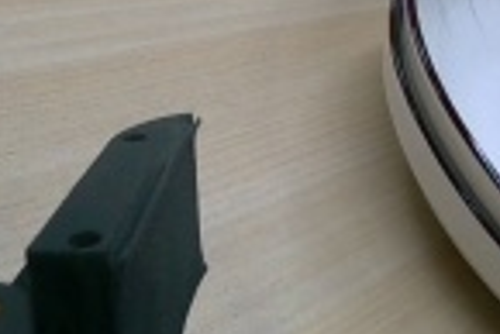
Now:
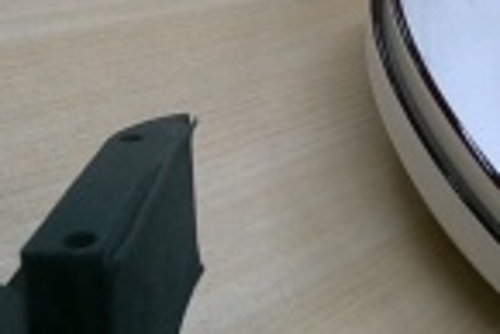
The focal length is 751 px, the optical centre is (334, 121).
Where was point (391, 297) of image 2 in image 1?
[411, 321]
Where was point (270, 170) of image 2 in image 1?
[292, 194]
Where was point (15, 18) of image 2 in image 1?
[43, 45]
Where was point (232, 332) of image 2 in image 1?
out of view
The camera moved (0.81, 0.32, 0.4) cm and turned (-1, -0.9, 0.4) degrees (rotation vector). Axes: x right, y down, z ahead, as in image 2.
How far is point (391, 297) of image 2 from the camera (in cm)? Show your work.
In image 1: (411, 321)
Lens distortion: small
With the camera's turn undone = (411, 321) rotated by (1, 0.9, -0.4) degrees = (424, 307)
Disparity in x = 424 - 391 = 33 px
Pixels from centre = 424 - 334 = 90 px
Depth = (focal length * move right - pixels from centre * move ahead) / disparity = (751 * 0.81 - 90 * 0.4) / 33 = (608.31 - 36) / 33 = 572.31 / 33 = 17.3 cm
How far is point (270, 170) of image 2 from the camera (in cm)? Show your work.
In image 1: (292, 194)
Lens distortion: small
With the camera's turn undone = (292, 194) rotated by (1, 0.9, -0.4) degrees = (304, 181)
Disparity in x = 304 - 270 = 34 px
Pixels from centre = 304 - 334 = -30 px
Depth = (focal length * move right - pixels from centre * move ahead) / disparity = (751 * 0.81 - (-30) * 0.4) / 34 = (608.31 - (-12)) / 34 = 620.31 / 34 = 18.2 cm
